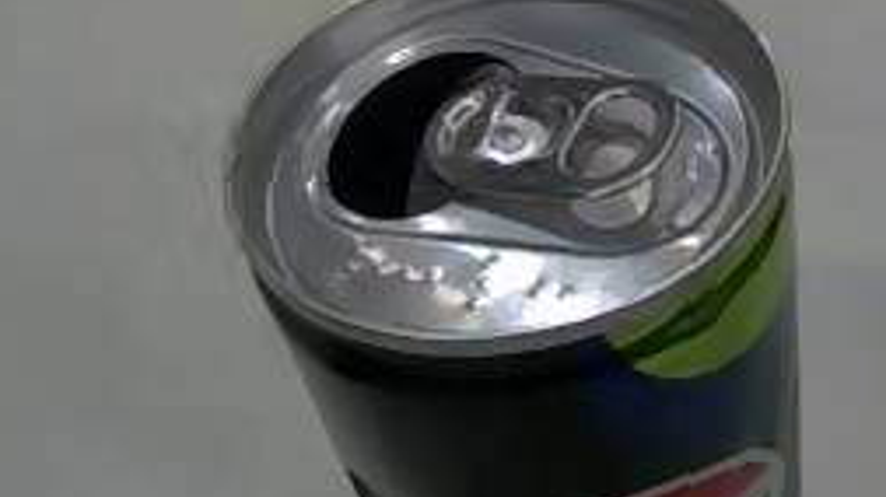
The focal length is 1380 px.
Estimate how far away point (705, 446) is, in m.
0.129
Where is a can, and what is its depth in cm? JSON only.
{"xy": [537, 376], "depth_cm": 11.3}
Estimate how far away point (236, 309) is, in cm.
25.4
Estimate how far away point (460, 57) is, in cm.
13.6
